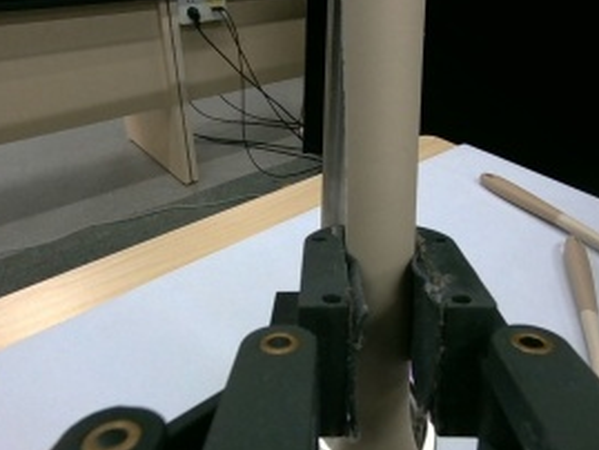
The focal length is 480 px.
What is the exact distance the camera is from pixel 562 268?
0.458 meters

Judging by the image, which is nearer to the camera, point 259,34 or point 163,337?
point 163,337

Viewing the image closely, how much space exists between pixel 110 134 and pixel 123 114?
0.694m

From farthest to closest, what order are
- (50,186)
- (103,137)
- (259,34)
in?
1. (103,137)
2. (50,186)
3. (259,34)

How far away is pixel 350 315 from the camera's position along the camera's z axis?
0.078m

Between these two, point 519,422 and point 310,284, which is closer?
point 519,422

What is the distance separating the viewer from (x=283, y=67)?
183.7cm

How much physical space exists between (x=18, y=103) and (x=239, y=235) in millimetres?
1221

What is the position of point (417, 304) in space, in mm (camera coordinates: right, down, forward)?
(22, 15, 88)

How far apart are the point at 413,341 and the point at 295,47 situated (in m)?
1.860

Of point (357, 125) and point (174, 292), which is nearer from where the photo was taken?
point (357, 125)

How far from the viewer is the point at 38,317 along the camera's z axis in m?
0.429

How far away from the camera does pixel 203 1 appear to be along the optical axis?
1555 mm

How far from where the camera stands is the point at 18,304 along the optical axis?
17.56 inches

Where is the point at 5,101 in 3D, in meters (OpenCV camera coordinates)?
(-0.823, -0.348, 1.415)

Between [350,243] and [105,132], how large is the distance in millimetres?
2422

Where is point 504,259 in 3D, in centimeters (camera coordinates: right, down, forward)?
(20.7, 3.5, 47.2)

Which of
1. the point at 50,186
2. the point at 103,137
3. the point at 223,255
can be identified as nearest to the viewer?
the point at 223,255

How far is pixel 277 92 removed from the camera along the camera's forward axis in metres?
1.883

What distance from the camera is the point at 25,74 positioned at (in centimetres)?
141.6

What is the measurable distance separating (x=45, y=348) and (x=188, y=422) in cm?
36.7

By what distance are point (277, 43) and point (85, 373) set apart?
1604 mm

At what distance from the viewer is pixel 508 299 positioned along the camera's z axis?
0.423 m
